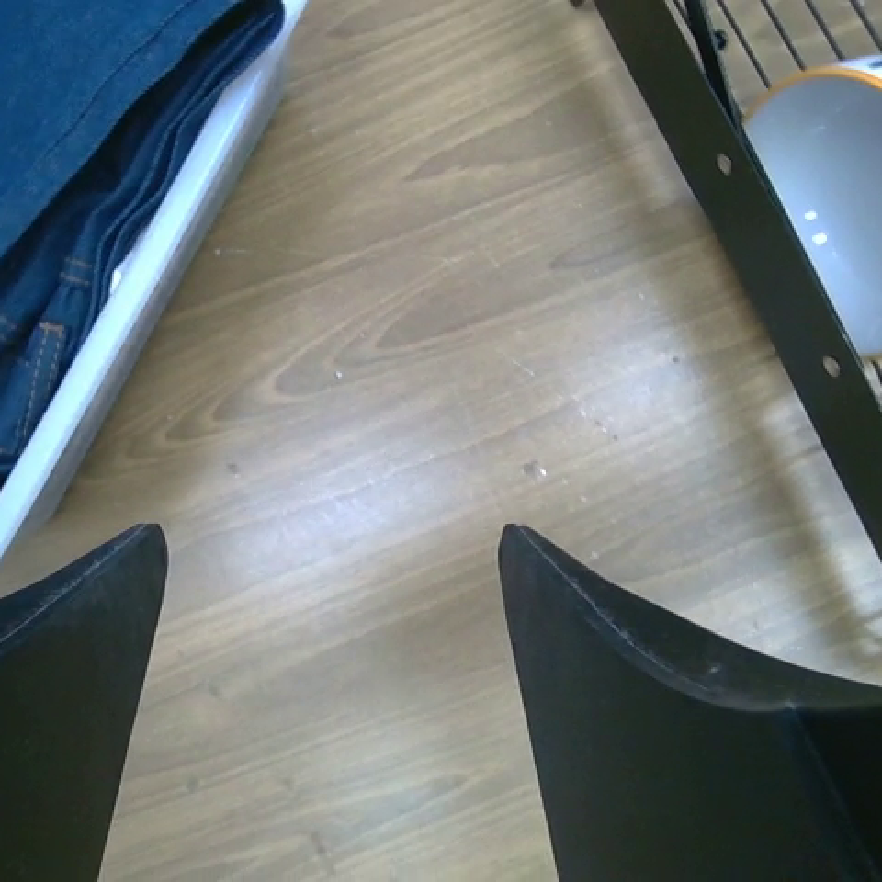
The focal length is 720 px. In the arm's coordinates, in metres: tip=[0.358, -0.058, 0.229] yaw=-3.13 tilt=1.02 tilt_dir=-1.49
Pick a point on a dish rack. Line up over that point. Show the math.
Dish rack: at (701, 59)
Going straight down, the gripper lands at: (396, 548)
Offset right in the picture ≈ 0.133 m
Offset up in the picture ≈ 0.198 m
Picture right, in the arm's axes = (cos(yaw), sin(yaw)) = (cos(-3.13), sin(-3.13)) = (-1.000, -0.012)
Picture up, in the arm's axes = (-sin(yaw), cos(yaw)) = (0.012, -1.000)
Move = offset right × picture right + offset up × picture up = 0.133 × (-1.000, -0.012) + 0.198 × (0.012, -1.000) = (-0.131, -0.200) m
Goal = tip + move = (0.358, -0.058) + (-0.131, -0.200) = (0.227, -0.258) m
Distance to move = √((-0.131)² + (-0.200)²) = 0.239 m
Lined up before moving (within 0.02 m)? 0.239 ≥ 0.02, so no
